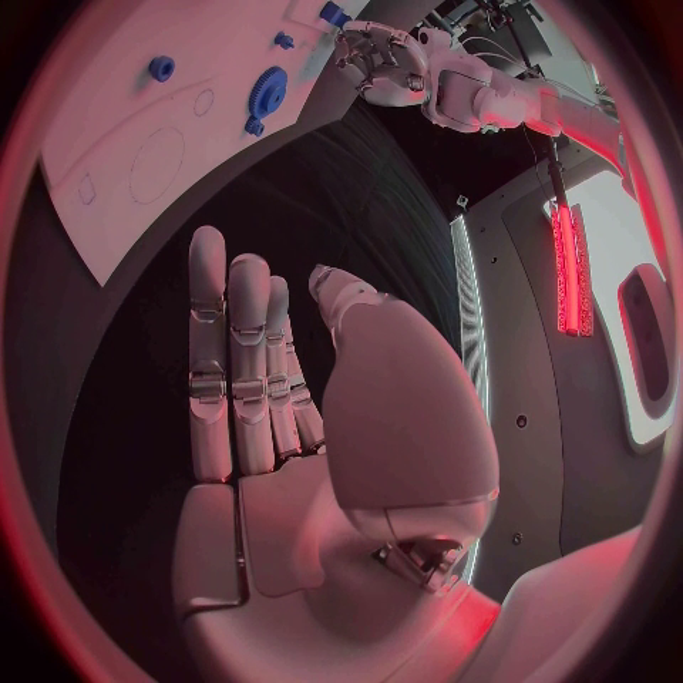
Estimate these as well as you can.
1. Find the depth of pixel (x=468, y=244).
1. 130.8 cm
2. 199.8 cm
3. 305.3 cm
2. 199.8 cm
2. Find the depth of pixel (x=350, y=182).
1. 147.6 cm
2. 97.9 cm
2. 97.9 cm
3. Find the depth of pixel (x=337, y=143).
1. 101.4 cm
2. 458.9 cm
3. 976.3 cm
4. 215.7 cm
1. 101.4 cm
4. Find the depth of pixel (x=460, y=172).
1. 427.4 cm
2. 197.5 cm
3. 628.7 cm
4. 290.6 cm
2. 197.5 cm
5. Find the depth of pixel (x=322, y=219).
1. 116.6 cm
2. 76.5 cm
2. 76.5 cm
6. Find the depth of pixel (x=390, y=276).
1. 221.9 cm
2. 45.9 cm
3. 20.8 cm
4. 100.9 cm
4. 100.9 cm
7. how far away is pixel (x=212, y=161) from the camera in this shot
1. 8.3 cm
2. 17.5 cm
2. 17.5 cm
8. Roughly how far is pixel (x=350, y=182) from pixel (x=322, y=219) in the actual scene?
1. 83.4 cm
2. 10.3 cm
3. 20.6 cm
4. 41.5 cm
4. 41.5 cm
